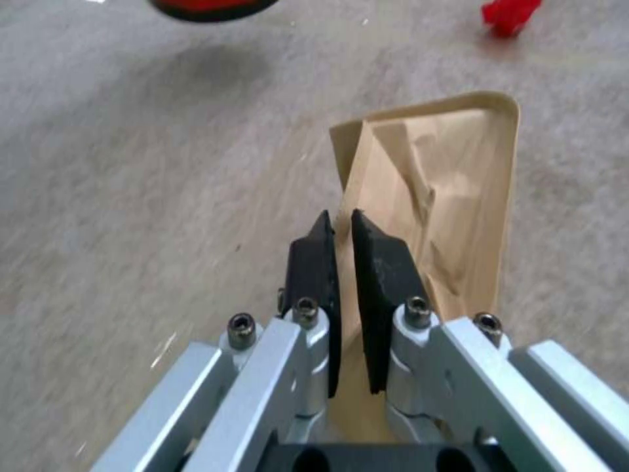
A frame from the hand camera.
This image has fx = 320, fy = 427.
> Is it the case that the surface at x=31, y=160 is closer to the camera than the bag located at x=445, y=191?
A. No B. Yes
A. No
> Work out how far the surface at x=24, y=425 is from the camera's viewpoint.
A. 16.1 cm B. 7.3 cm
A. 16.1 cm
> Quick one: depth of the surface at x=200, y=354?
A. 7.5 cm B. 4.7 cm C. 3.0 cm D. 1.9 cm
A. 7.5 cm
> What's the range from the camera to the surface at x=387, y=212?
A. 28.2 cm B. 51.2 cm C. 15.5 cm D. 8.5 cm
C. 15.5 cm
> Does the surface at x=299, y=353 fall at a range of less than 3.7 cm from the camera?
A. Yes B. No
B. No
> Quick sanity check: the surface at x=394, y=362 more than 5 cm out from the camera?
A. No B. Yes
B. Yes
